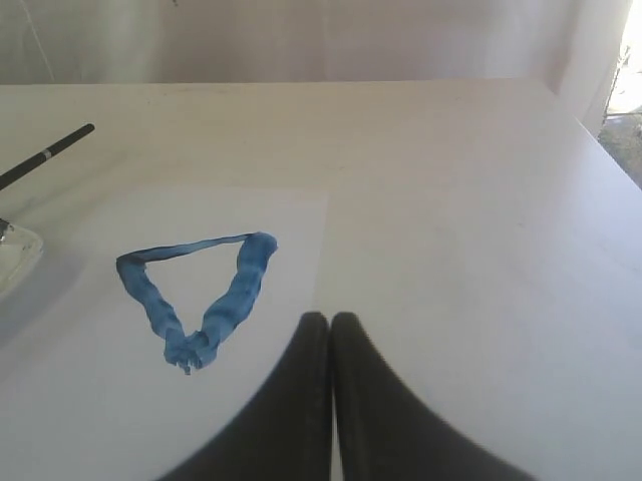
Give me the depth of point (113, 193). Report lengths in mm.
478

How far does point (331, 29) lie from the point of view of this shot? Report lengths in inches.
29.8

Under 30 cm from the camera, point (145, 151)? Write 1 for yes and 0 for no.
0

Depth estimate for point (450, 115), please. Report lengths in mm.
607

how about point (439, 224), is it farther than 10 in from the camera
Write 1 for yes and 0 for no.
1

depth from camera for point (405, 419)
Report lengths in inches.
2.9

